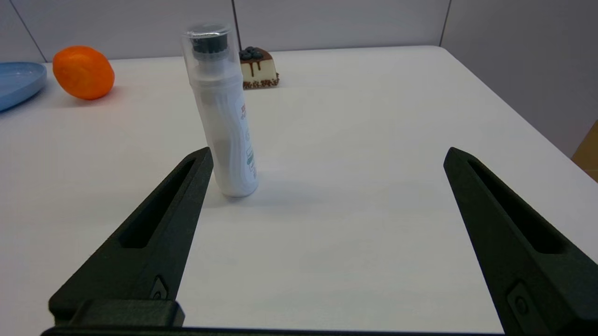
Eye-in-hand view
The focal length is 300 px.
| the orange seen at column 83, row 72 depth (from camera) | 0.447 m |
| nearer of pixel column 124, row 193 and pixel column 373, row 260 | pixel column 373, row 260 |
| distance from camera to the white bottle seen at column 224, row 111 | 0.245 m |
